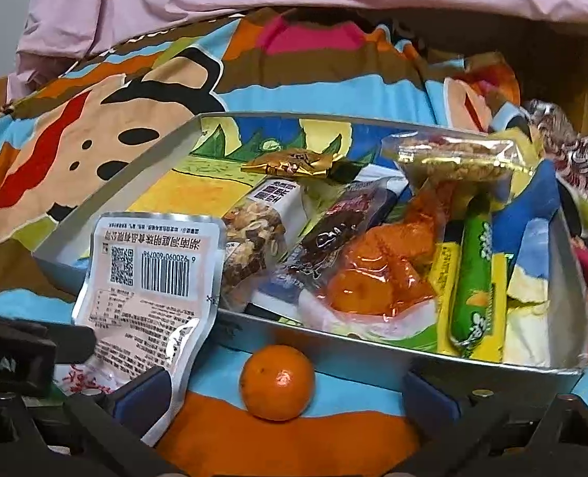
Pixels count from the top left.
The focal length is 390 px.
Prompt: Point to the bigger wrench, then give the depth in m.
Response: This photo doesn't show any bigger wrench.

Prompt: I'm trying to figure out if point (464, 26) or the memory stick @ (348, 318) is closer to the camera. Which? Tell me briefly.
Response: I can't find the memory stick in this picture.

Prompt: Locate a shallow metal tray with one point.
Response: (568, 294)

